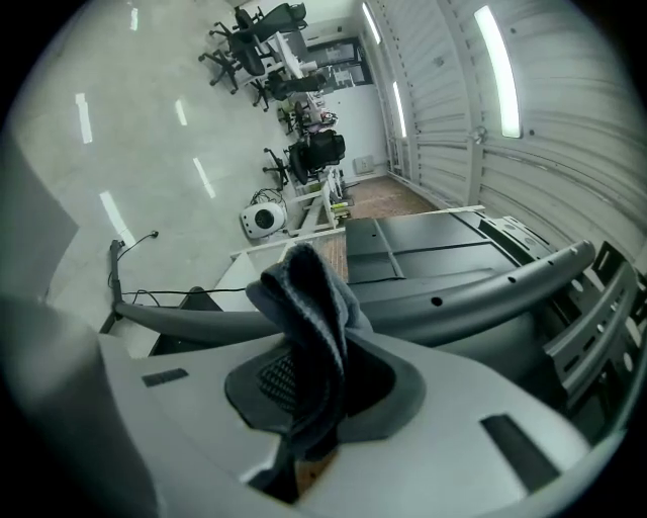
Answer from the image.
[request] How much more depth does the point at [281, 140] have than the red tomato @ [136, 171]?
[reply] no red tomato in this image
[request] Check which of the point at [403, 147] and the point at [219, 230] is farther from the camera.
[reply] the point at [403, 147]
